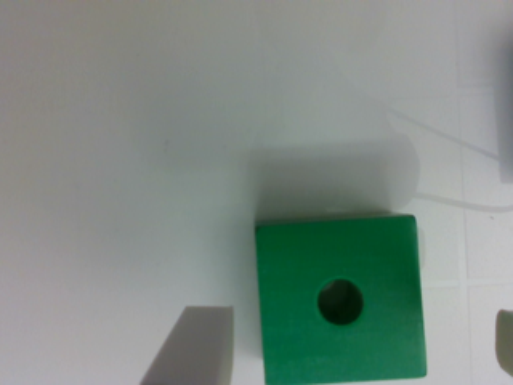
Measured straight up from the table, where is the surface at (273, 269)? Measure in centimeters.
2.9
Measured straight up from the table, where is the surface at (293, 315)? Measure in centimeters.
2.9
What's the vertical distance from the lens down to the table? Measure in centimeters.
21.0
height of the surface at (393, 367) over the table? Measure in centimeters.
2.9
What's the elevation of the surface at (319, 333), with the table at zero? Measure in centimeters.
2.9
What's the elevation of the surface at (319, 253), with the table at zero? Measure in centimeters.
2.9
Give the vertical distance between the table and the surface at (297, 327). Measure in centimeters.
2.8
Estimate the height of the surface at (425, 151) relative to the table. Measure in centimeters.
0.0
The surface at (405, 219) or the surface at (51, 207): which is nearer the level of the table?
surface at (51, 207)
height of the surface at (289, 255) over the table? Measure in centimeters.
2.9
